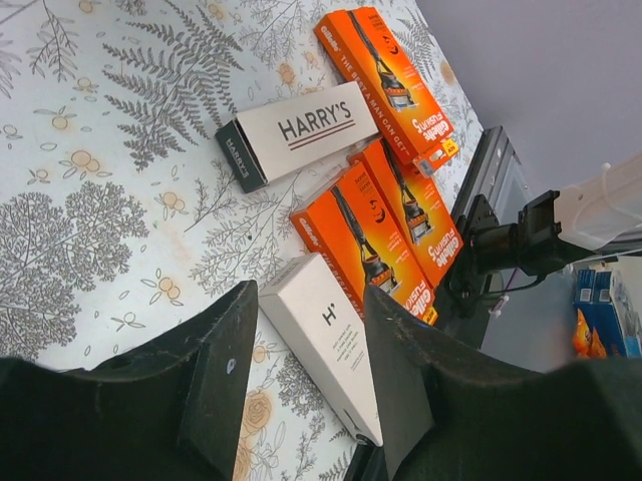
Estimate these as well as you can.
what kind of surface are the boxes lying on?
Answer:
They're on a light surface printed with ferns, leaves and small flowers.
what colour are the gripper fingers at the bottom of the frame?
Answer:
The gripper fingers are black or very dark grey.
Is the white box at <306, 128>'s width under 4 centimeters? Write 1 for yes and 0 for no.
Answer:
0
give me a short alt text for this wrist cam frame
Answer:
A dark two-fingered gripper reaches over several small product boxes on a patterned surface.
